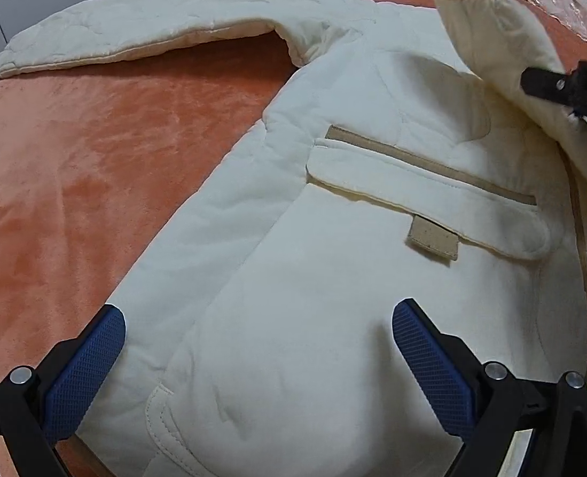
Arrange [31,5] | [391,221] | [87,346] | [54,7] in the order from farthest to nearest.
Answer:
[54,7] → [31,5] → [391,221] → [87,346]

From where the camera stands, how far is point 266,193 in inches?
6.04

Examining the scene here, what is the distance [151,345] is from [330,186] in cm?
10.9

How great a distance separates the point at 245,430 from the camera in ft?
0.324

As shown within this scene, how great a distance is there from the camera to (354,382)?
110mm

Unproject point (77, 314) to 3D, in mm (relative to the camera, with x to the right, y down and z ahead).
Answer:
(-100, 38, 127)

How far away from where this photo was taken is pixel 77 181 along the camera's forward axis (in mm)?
164

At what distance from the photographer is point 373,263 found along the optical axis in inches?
5.41

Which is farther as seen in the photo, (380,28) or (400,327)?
(380,28)

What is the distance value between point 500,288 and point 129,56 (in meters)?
0.303

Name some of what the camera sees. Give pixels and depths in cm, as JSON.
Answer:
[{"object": "orange plush blanket", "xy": [43, 160], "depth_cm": 16.8}]

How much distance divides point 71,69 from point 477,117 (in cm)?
35.2

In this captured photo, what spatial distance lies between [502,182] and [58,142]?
0.300 metres

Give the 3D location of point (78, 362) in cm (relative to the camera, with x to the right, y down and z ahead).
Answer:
(-5.7, 3.6, 7.1)

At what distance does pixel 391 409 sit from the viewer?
105 millimetres

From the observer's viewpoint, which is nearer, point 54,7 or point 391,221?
point 391,221

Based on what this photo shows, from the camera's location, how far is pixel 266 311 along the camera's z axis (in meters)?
0.122

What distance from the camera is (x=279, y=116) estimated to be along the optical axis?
17.9 cm
